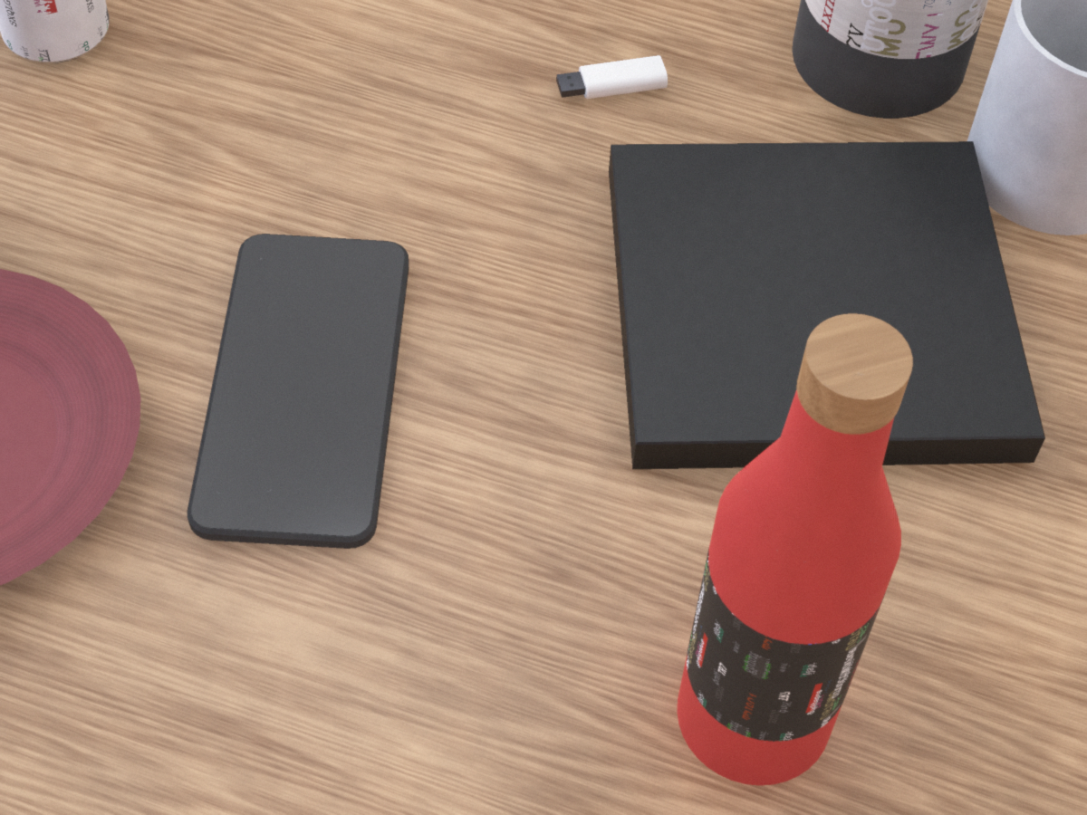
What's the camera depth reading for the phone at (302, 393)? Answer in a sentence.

The depth of the phone at (302, 393) is 0.754 metres.

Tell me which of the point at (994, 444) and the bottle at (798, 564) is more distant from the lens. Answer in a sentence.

As for the point at (994, 444) and the bottle at (798, 564), the farther away is the point at (994, 444).

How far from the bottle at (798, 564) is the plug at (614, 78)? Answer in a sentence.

A string stretched from the plug at (614, 78) to the bottle at (798, 564) would measure 0.386 metres.

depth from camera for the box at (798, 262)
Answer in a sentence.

The camera is separated from the box at (798, 262) by 0.788 metres.

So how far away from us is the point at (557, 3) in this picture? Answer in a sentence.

The point at (557, 3) has a depth from the camera of 0.909 metres.

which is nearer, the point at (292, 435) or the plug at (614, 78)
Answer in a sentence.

Between the point at (292, 435) and the plug at (614, 78), the lens is nearest to the point at (292, 435).

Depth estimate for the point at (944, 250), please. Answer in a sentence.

Looking through the camera, the point at (944, 250) is about 0.794 metres away.

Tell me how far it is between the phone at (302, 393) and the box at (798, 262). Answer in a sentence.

As the crow flies, the phone at (302, 393) to the box at (798, 262) is 0.227 metres.

